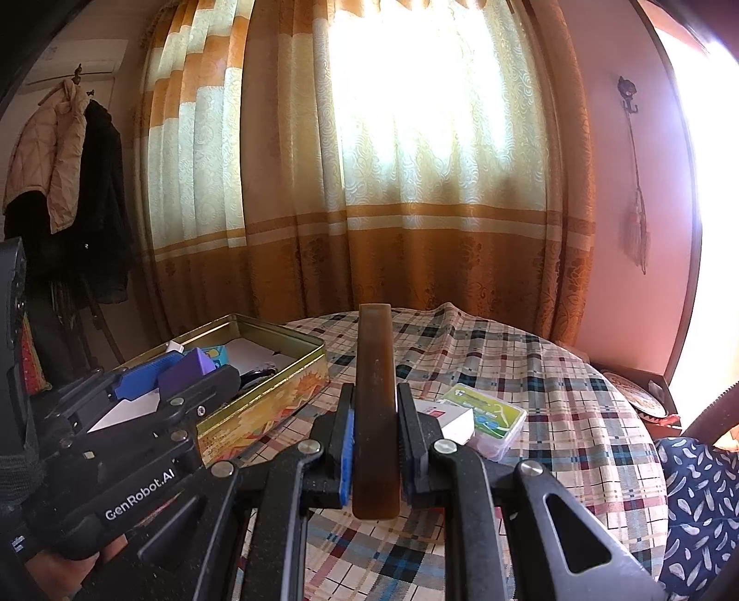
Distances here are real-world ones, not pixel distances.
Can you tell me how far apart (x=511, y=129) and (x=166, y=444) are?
2.631ft

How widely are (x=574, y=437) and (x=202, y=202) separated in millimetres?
1247

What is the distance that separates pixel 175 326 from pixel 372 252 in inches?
47.09

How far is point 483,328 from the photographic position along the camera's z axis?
405mm

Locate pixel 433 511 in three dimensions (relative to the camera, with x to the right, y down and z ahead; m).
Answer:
(0.042, 0.134, 0.161)

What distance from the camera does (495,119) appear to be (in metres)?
0.537

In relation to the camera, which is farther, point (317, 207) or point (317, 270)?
point (317, 270)

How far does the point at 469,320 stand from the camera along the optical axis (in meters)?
0.437

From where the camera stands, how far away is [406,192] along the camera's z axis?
0.633 metres

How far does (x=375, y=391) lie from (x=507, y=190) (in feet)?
2.261

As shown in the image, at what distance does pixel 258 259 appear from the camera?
0.762 meters

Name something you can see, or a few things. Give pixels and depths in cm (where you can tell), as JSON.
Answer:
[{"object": "tin", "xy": [268, 397], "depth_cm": 23.9}, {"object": "patterned dark cushion", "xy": [697, 504]}, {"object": "brown comb", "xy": [375, 393], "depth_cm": 10.8}, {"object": "green-labelled clear case", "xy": [485, 418]}]

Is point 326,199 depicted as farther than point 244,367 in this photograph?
Yes

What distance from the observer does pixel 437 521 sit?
0.501 ft

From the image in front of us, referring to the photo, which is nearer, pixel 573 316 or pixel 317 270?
pixel 573 316

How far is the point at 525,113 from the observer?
1.468 ft

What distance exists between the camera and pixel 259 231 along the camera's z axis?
2.427 feet

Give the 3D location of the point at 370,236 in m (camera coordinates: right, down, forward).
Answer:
(-0.007, -0.214, 0.720)
